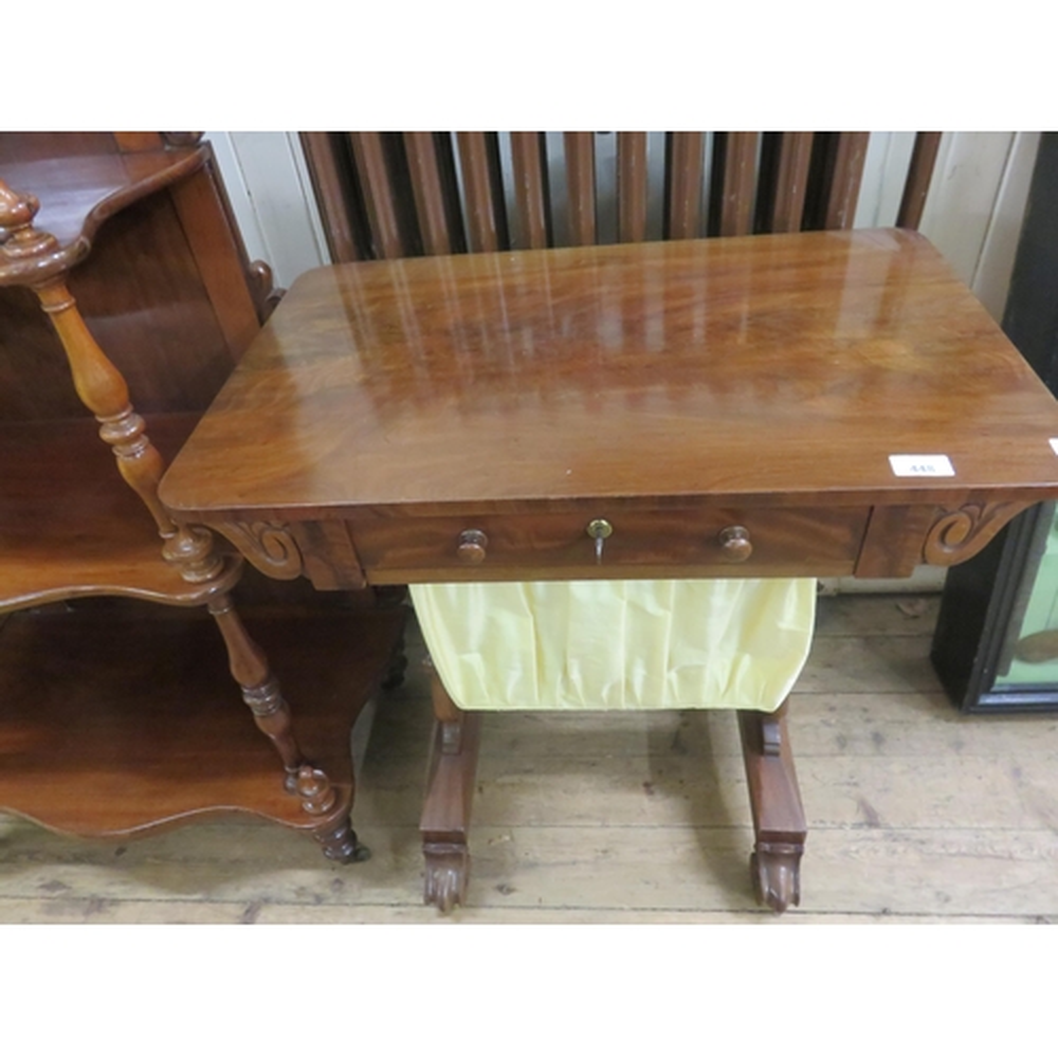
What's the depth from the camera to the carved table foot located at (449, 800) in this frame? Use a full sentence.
From the lens, the carved table foot located at (449, 800) is about 120.6 cm away.
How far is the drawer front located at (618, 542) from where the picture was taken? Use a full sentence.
From where the picture was taken, the drawer front located at (618, 542) is about 88.5 cm away.
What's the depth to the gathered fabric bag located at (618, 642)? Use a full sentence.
By my estimate, the gathered fabric bag located at (618, 642) is 105.7 cm from the camera.
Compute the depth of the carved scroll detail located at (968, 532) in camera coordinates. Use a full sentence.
The range from the camera to the carved scroll detail located at (968, 532) is 85.1 cm.
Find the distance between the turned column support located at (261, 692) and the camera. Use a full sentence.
The photo places the turned column support located at (261, 692) at a depth of 111.4 cm.
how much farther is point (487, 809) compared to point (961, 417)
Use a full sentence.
Seen from the camera, point (487, 809) lies further off than point (961, 417) by about 45.9 cm.
